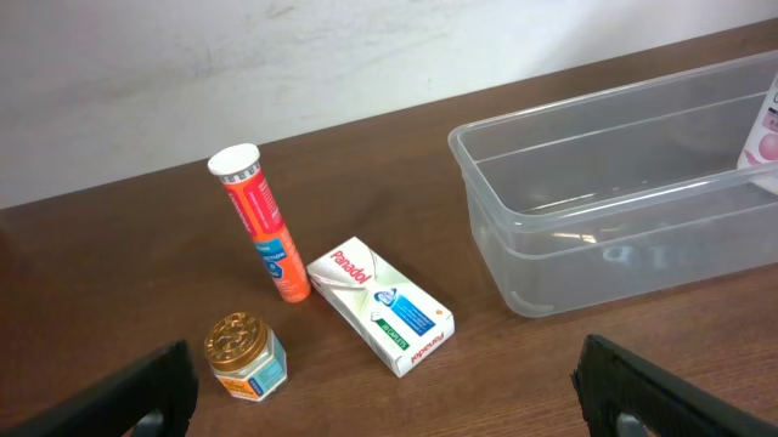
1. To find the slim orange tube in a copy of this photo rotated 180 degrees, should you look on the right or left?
Right
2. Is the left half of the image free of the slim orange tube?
No
